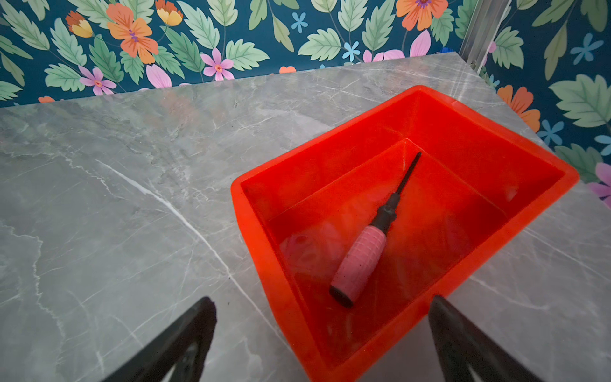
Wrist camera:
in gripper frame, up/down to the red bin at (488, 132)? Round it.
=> Moving 5 cm up aligns it.
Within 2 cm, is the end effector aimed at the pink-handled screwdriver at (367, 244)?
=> no
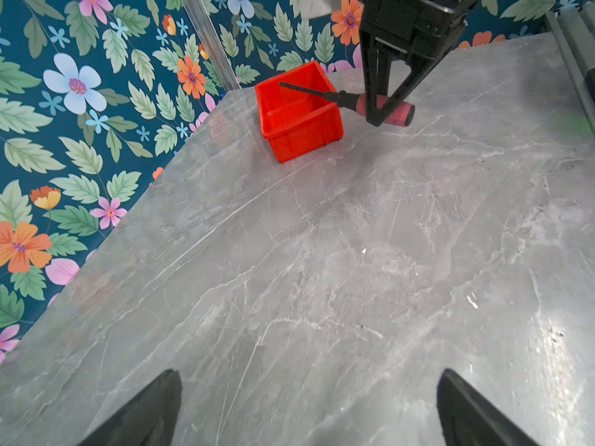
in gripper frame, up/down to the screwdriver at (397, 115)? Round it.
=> Moving 7 cm up aligns it.
